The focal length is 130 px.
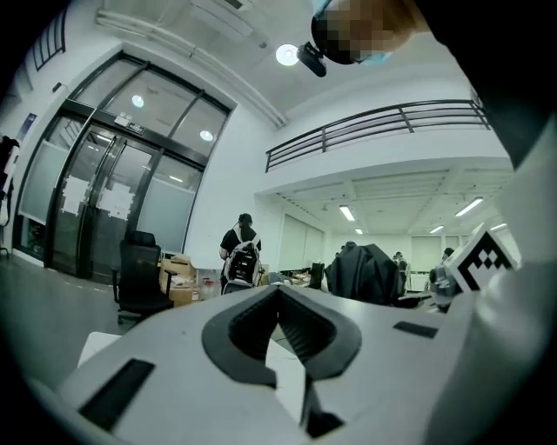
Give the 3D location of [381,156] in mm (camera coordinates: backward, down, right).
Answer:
(-1445, -918, 1428)

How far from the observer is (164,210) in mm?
1924

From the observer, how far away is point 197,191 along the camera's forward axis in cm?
231.2

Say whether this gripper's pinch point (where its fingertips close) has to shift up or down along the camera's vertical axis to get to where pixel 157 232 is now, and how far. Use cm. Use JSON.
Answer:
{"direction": "down", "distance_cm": 13.9}

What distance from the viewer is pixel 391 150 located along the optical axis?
135.9 centimetres

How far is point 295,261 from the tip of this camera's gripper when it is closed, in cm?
481.4

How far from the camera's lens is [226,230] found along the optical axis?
2.580 metres

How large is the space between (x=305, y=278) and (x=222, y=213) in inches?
143.75

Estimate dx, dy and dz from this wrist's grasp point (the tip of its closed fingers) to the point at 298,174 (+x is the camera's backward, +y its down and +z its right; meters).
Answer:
(-2.230, -0.935, 0.343)

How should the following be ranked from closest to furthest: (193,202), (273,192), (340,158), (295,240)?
(340,158), (193,202), (273,192), (295,240)

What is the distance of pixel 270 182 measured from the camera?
280.3 centimetres

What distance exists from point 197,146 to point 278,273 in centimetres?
405.5

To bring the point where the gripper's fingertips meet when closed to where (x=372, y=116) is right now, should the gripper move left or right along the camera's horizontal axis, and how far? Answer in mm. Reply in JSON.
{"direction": "right", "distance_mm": 1703}

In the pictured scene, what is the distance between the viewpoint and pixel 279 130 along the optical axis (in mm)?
3504

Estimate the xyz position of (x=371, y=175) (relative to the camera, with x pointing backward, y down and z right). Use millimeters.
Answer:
(-1721, -719, 1417)

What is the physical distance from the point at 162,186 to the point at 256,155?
2262 millimetres

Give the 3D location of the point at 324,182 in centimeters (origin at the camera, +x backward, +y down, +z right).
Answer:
(-222.9, -69.4, 80.5)

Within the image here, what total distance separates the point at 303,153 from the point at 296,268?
12.534 feet

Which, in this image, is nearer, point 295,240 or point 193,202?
point 193,202

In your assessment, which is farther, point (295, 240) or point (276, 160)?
point (295, 240)

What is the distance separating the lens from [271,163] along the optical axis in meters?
3.291

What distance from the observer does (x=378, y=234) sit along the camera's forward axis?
16.248 ft

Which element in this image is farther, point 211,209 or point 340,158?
point 211,209

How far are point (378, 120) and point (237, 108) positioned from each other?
322.7 centimetres

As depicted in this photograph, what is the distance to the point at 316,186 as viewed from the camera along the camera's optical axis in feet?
9.311

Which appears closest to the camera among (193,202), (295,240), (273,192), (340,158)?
(340,158)

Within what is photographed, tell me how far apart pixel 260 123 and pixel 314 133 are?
5.655 feet
